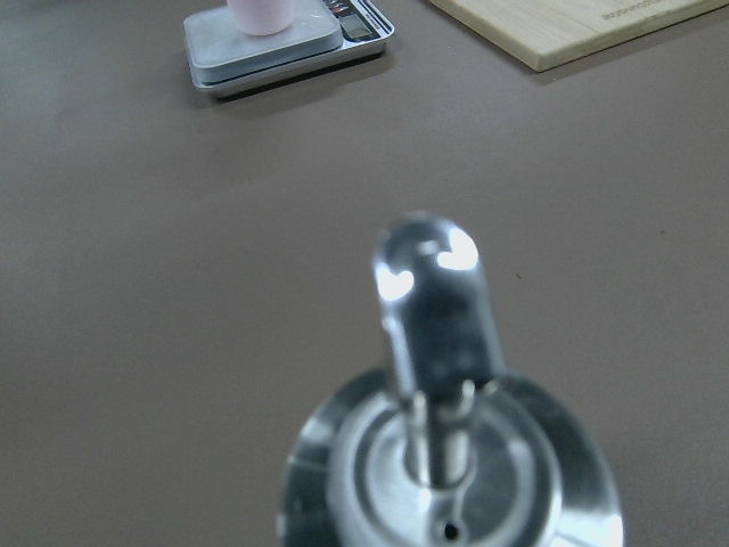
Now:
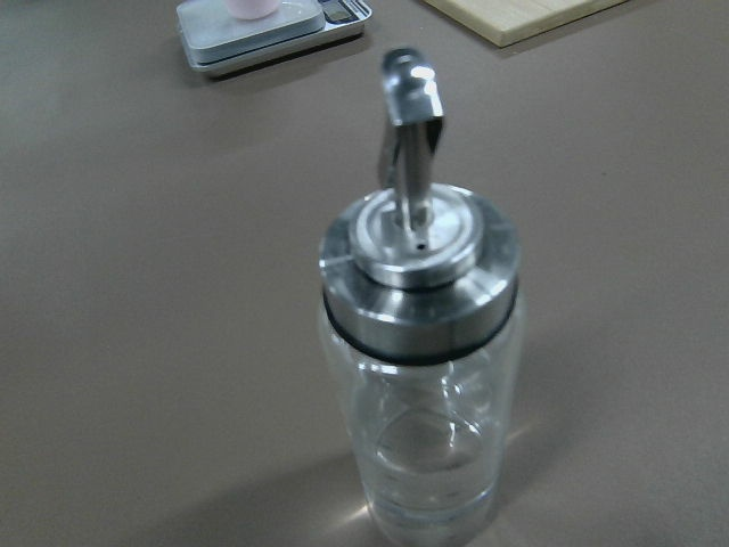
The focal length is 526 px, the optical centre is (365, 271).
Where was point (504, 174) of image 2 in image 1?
[542, 228]
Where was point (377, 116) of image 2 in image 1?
[397, 150]
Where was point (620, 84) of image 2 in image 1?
[677, 121]
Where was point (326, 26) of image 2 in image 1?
[344, 44]
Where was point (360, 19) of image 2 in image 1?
[381, 37]
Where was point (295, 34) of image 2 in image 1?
[309, 53]
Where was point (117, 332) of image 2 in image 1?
[86, 407]
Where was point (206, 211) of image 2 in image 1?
[199, 258]
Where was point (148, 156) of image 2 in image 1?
[141, 188]
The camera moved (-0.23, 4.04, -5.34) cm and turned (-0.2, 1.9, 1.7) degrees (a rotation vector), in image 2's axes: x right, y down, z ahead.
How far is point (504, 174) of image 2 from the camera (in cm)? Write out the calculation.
Same point in image 1: (542, 228)
Lens distortion: small
With the camera's turn undone = (542, 228) rotated by (0.2, -1.9, -1.7) degrees = (521, 222)
Parallax in y = 222 - 174 = 48 px
Pixels from centre = 222 - 271 = -49 px
Depth = (focal length * move down - pixels from centre * move ahead) / parallax = (526 * 4.04 - (-49) * (-5.34)) / 48 = (2125.04 - 261.66) / 48 = 1863.38 / 48 = 38.8 cm
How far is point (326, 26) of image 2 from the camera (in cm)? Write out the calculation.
Same point in image 1: (344, 44)
Lens distortion: small
With the camera's turn undone = (344, 44) rotated by (0.2, -1.9, -1.7) degrees = (320, 42)
Parallax in y = 42 - 26 = 16 px
Pixels from centre = 42 - 271 = -229 px
Depth = (focal length * move down - pixels from centre * move ahead) / parallax = (526 * 4.04 - (-229) * (-5.34)) / 16 = (2125.04 - 1222.86) / 16 = 902.18 / 16 = 56.4 cm
